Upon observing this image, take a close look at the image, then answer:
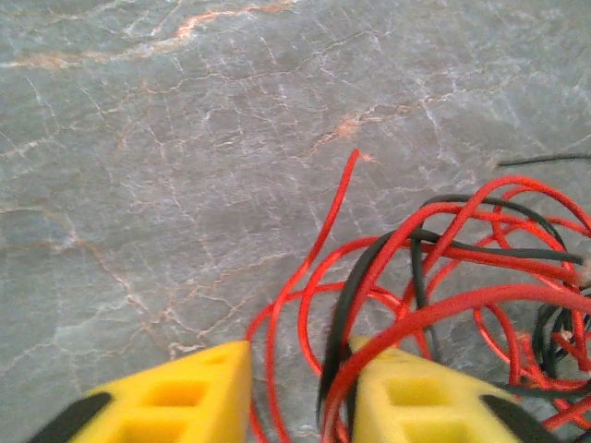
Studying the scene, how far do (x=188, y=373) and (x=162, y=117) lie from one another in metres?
0.154

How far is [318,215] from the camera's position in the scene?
7.50 inches

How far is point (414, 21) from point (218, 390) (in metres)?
0.289

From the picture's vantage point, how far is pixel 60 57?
190mm

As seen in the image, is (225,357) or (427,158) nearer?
(225,357)

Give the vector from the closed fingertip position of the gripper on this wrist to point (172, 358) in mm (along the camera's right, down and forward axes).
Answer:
(-51, 22, 57)

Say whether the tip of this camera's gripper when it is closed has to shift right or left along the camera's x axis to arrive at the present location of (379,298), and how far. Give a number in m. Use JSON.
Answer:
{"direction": "right", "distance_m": 0.041}

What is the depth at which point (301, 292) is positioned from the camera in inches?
6.80

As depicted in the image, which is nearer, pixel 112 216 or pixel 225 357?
pixel 225 357

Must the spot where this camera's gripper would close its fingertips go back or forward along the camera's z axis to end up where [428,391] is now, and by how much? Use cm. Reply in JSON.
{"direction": "back", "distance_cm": 2.3}

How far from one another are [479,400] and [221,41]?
223 millimetres

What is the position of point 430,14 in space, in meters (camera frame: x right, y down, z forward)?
(0.107, -0.159, 0.275)

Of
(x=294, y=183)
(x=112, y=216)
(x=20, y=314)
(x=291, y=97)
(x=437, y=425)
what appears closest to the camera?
(x=437, y=425)

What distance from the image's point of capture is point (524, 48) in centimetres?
28.6

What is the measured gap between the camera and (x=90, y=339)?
0.147m

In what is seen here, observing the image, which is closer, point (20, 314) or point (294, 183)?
point (20, 314)

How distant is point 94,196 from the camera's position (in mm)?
168

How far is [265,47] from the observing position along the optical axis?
22.5 centimetres

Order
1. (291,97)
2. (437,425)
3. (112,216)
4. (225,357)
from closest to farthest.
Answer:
1. (437,425)
2. (225,357)
3. (112,216)
4. (291,97)

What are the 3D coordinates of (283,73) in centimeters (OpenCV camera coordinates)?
(-0.5, -9.1, 22.1)

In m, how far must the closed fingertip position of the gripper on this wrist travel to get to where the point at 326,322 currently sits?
0.080

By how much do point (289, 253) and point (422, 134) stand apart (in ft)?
0.393

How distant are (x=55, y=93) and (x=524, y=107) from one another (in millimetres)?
299

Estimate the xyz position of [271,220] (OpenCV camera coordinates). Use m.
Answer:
(-0.010, -0.001, 0.184)

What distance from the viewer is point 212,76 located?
8.18 inches

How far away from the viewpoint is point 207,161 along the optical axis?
7.37 inches

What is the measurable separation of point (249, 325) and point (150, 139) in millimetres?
105
